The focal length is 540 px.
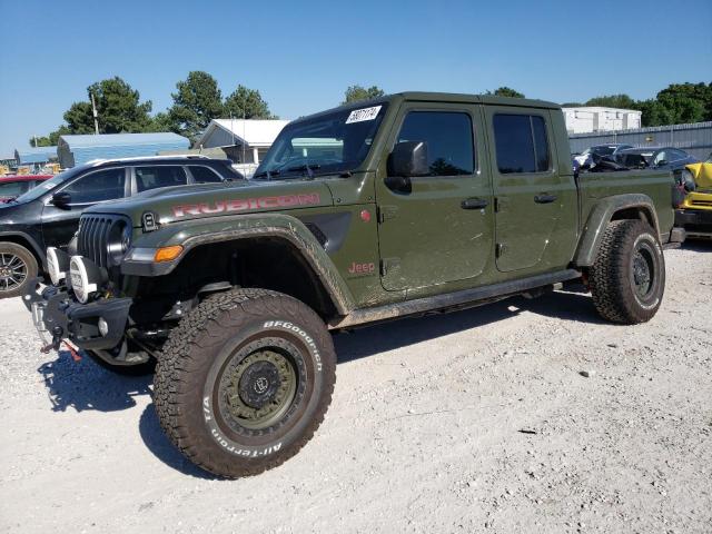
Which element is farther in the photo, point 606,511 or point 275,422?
point 275,422

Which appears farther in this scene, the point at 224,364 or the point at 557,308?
the point at 557,308

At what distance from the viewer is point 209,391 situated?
8.54 feet

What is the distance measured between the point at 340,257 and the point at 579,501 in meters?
1.72

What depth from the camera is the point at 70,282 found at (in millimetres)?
3191

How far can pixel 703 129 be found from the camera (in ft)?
96.8

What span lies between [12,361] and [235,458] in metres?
3.07

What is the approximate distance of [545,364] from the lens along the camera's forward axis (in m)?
4.05

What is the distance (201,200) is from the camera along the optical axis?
9.23ft

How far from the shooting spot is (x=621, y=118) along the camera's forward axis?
5484 centimetres

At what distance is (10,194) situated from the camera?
10.7 m

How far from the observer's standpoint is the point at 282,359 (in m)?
2.92

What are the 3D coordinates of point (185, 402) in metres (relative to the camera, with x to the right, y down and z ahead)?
(-0.80, 0.63, 2.52)

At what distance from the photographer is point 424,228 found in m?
3.51

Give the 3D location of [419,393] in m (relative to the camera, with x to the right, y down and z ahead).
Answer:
(0.43, 0.85, 3.65)

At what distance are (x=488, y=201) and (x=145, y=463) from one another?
2.75 meters

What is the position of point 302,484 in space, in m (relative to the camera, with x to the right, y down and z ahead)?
(-0.27, 1.08, 2.68)

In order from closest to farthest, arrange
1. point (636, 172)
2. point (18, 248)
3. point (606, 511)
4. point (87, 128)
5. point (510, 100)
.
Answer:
point (606, 511)
point (510, 100)
point (636, 172)
point (18, 248)
point (87, 128)

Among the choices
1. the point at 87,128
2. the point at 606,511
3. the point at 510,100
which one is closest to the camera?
the point at 606,511

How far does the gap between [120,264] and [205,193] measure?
0.57 metres

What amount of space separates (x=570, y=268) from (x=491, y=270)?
1079 mm

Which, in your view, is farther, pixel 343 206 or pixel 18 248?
pixel 18 248

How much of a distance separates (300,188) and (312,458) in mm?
1497
